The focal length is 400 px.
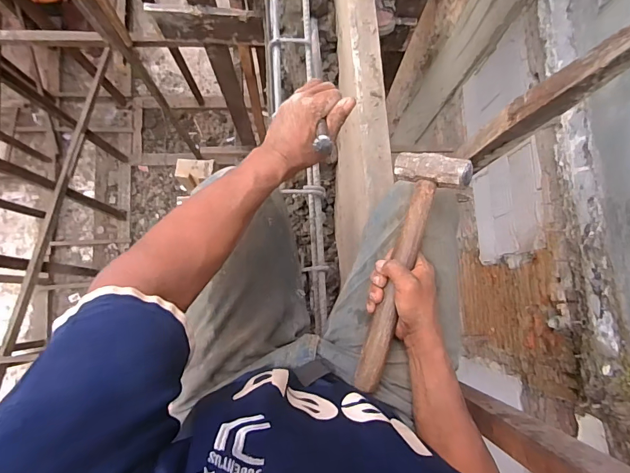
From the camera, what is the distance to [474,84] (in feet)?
7.02

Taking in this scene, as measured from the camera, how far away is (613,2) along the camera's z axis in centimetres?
111.5

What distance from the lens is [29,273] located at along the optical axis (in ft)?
8.12

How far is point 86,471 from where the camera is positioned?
188mm

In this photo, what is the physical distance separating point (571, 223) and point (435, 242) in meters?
1.08

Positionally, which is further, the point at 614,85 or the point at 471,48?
the point at 471,48

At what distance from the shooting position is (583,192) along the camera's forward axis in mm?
1278

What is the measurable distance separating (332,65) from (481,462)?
73.9cm

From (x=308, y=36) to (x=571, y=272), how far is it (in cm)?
124.2

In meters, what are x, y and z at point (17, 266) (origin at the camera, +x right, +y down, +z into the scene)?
(-1.634, 0.166, 2.361)

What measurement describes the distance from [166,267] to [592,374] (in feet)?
4.67

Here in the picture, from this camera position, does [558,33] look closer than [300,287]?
No

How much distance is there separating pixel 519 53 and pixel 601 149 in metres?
0.74

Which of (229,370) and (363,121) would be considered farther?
(363,121)

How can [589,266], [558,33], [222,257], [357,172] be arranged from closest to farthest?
1. [222,257]
2. [357,172]
3. [589,266]
4. [558,33]

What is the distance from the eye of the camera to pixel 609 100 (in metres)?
1.13

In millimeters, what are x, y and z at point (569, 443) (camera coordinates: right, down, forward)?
(391, 316, 570)

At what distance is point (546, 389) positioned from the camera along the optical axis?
61.69 inches

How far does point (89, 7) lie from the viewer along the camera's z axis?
6.011 feet

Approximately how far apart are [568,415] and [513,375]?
38.7 cm

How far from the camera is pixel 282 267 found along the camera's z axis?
0.58 meters

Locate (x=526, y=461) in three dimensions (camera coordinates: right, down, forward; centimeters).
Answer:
(34.3, 36.3, 60.9)

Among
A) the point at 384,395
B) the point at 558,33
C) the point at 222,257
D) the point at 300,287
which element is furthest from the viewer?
the point at 558,33
